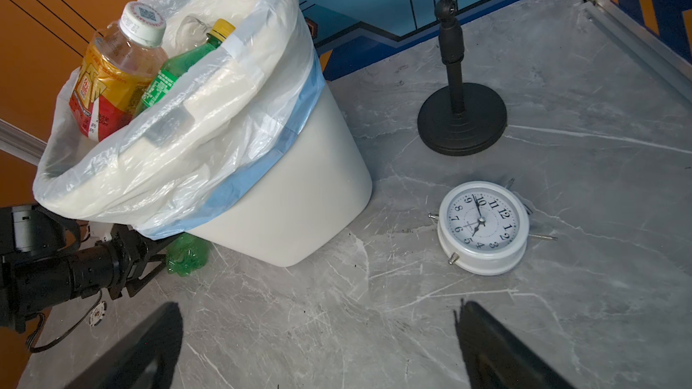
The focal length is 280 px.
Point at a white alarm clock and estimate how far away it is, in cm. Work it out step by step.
Position in the image: (482, 230)
Opposite edges: (474, 272), (491, 183)
Size in the image = √((491 - 474)² + (272 - 183)²) = 91 px
Real size ≈ 9.0 cm
Depth = focal length · real size / size in the image = 280 · 9.0 / 91 = 27.7 cm
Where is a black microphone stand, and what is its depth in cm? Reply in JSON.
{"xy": [463, 113], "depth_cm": 38.9}
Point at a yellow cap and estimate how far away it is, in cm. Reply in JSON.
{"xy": [220, 24], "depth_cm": 30.0}
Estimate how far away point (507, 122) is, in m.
0.376
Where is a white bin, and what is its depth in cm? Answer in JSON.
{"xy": [312, 193], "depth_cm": 29.9}
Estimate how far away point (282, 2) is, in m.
0.174
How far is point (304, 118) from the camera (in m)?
0.231
